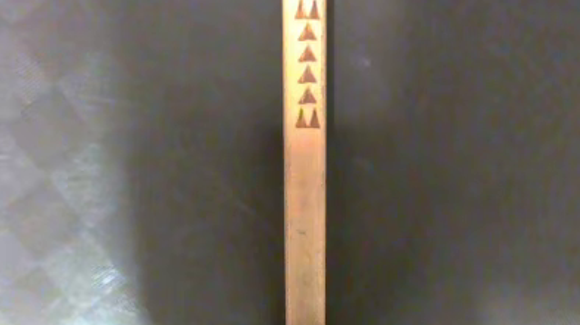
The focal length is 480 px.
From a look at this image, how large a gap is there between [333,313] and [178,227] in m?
0.034

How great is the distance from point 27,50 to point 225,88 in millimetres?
37

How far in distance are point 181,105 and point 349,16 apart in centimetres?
3.4

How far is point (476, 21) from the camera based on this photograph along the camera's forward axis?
8.6cm

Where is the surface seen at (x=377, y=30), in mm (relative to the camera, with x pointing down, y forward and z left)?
(-23, 87, -16)

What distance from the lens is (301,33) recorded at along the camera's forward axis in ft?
0.284

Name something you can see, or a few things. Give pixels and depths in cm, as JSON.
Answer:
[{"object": "wooden chopstick", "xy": [303, 200], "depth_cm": 8.9}]

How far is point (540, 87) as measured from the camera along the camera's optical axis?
8.7 cm

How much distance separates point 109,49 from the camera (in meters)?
0.089

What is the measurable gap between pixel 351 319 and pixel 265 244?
2.3 cm

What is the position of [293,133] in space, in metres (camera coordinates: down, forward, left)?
(-0.005, 0.088, -0.001)

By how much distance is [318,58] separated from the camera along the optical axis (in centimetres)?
8.7

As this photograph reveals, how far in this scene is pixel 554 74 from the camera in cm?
8.6

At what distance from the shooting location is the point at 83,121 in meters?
0.090

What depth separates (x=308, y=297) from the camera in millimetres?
90
